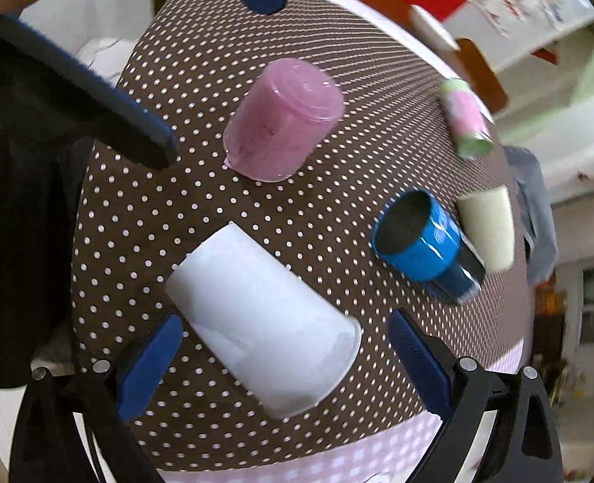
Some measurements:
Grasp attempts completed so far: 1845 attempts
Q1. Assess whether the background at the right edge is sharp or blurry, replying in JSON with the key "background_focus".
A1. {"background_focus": "blurry"}

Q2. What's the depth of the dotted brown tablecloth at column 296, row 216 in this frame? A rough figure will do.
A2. 18 cm

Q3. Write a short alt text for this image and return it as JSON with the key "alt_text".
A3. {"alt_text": "A gripper's view of several cups and cans on a patterned tablecloth, with a white cup lying between its jaws"}

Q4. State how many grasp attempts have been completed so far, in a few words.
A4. 1845 attempts

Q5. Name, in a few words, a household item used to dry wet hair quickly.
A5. A hair dryer

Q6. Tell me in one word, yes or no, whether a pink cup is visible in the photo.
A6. Yes

